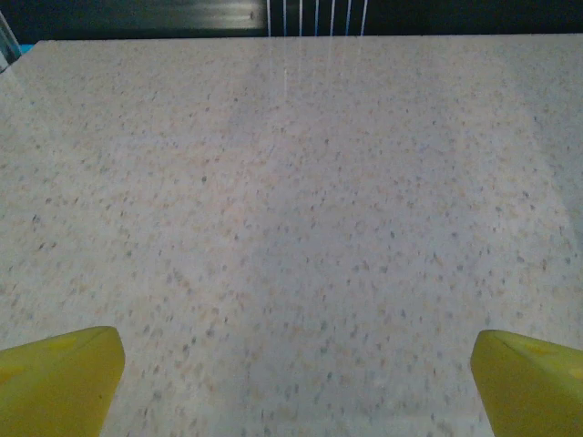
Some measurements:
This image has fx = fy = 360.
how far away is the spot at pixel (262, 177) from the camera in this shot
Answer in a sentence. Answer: The z-distance from the camera to the spot at pixel (262, 177) is 24.1 cm.
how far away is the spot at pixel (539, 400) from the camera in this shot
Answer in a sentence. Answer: The z-distance from the camera to the spot at pixel (539, 400) is 6.9 cm.
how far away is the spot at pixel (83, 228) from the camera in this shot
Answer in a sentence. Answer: The z-distance from the camera to the spot at pixel (83, 228) is 21.2 cm.
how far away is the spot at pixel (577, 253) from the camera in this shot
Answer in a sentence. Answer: The z-distance from the camera to the spot at pixel (577, 253) is 19.7 cm.
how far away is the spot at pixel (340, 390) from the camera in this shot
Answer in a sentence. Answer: The z-distance from the camera to the spot at pixel (340, 390) is 14.9 cm.
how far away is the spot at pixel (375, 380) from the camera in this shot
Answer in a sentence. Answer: The z-distance from the camera to the spot at pixel (375, 380) is 15.2 cm.
